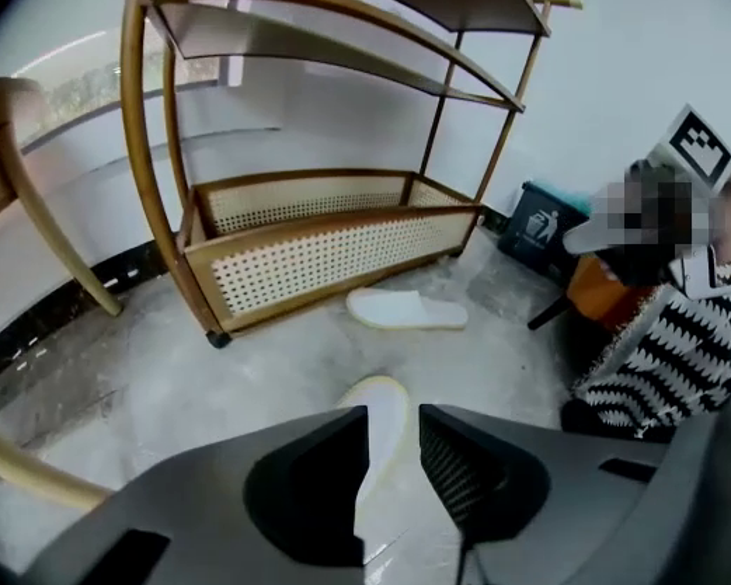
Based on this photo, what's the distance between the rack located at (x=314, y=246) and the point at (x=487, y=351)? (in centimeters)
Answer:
Approximately 38.9 cm.
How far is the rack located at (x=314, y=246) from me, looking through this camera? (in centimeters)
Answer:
The depth is 31.4 cm.
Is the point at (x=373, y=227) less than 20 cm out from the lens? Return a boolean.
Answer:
false
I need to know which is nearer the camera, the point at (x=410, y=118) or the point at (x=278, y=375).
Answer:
The point at (x=278, y=375) is closer.
